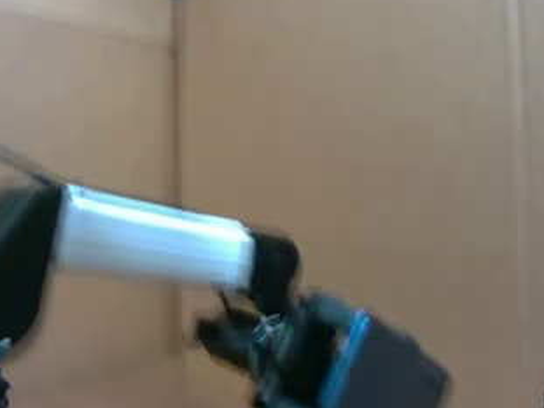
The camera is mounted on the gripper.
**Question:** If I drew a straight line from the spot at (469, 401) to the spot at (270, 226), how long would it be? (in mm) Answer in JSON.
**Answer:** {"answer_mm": 410}

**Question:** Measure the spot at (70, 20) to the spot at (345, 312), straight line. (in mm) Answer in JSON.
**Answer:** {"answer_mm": 832}

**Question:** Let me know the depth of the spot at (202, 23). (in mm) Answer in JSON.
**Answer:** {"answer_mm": 1080}

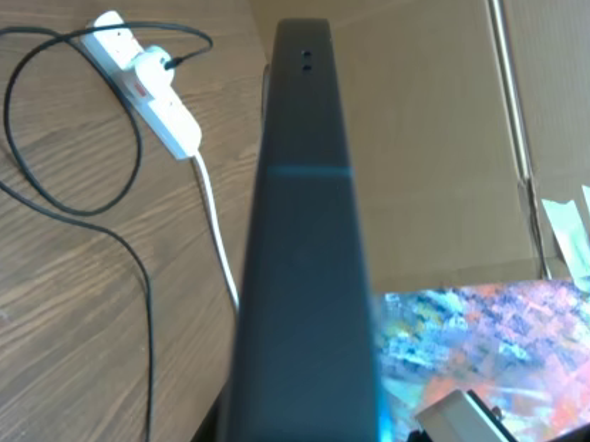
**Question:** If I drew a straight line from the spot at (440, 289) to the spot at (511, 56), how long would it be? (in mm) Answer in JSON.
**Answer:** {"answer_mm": 505}

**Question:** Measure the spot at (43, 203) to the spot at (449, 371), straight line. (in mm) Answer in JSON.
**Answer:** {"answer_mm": 1036}

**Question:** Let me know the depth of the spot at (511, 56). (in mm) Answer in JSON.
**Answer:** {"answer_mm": 866}

